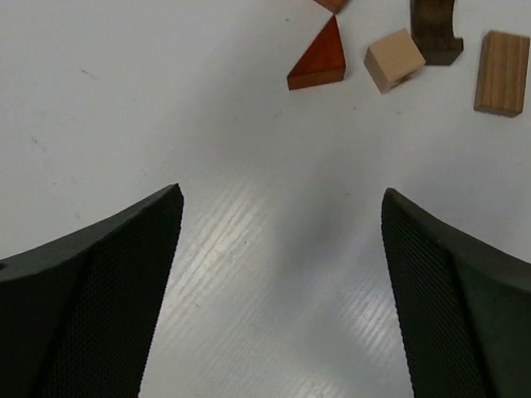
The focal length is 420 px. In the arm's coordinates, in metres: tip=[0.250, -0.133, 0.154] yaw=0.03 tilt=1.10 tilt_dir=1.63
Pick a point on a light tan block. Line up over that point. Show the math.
Light tan block: at (395, 59)
Where the gripper would land: (298, 216)
Gap right in the picture: about 0.066 m
Gap up in the picture: about 0.105 m
Picture right, in the arm's axes = (cos(yaw), sin(yaw)) = (cos(0.03), sin(0.03)) = (1.000, 0.030)
Picture up, in the arm's axes = (-sin(yaw), cos(yaw)) = (-0.030, 1.000)
Move = gap right * picture right + gap up * picture up = 0.066 * (1.000, 0.030) + 0.105 * (-0.030, 1.000) = (0.063, 0.107) m
Goal = tip + move = (0.250, -0.133) + (0.063, 0.107) = (0.313, -0.026) m
Distance to move = sqrt(0.063^2 + 0.107^2) = 0.124 m
Lined up before the move (within 0.02 m)? 0.124 >= 0.02, so no
